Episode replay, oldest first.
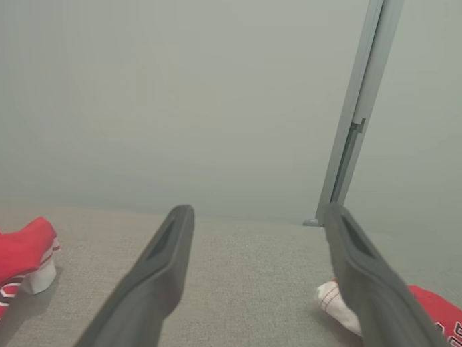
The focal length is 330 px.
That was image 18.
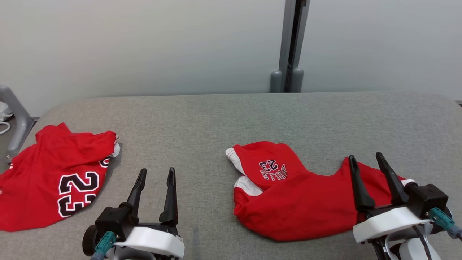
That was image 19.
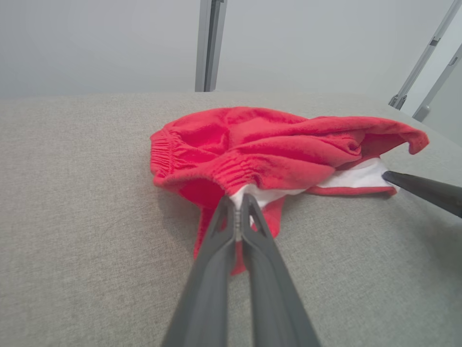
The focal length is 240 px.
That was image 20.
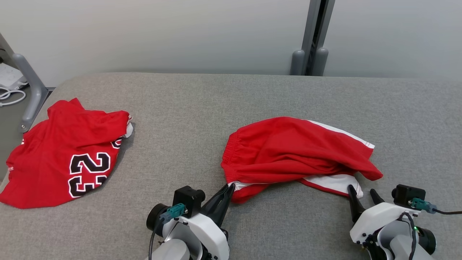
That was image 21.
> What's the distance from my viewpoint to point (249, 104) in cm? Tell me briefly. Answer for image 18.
Point (249, 104) sits 68.1 cm from the camera.
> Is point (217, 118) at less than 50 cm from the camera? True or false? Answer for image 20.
true
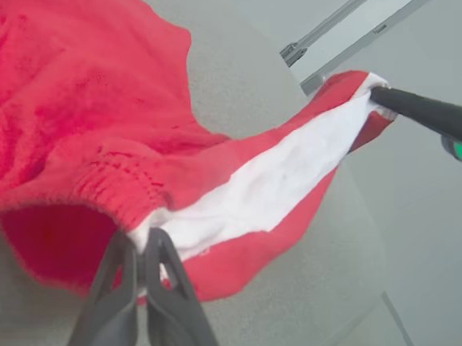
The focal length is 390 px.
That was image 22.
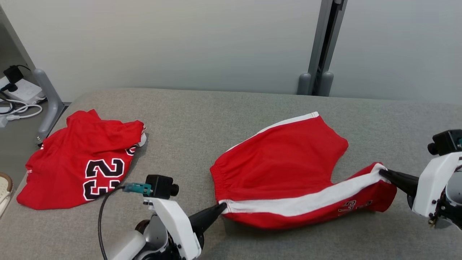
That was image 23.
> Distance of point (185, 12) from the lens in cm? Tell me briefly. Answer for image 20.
Point (185, 12) sits 55.9 cm from the camera.
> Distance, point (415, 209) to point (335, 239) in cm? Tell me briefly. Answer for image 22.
The estimated distance from point (335, 239) to point (415, 209) is 71.9 cm.
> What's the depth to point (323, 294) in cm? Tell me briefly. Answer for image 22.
The estimated depth of point (323, 294) from the camera is 41.5 cm.
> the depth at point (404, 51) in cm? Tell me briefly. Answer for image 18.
Relative to the camera, point (404, 51) sits at a depth of 66.5 cm.
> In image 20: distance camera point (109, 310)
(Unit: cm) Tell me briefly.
The camera sees point (109, 310) at a depth of 13.4 cm.
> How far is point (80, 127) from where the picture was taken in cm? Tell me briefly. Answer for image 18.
Point (80, 127) lies at roughly 67.4 cm from the camera.
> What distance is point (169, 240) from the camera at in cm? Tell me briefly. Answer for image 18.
Looking through the camera, point (169, 240) is about 8.9 cm away.
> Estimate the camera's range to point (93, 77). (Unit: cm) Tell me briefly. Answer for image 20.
The depth of point (93, 77) is 56.0 cm.
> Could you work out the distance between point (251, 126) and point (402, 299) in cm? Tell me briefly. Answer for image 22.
As the crow flies, point (251, 126) to point (402, 299) is 91.2 cm.
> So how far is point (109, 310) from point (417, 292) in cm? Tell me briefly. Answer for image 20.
A string stretched from point (109, 310) to point (417, 292) would measure 22.6 cm.
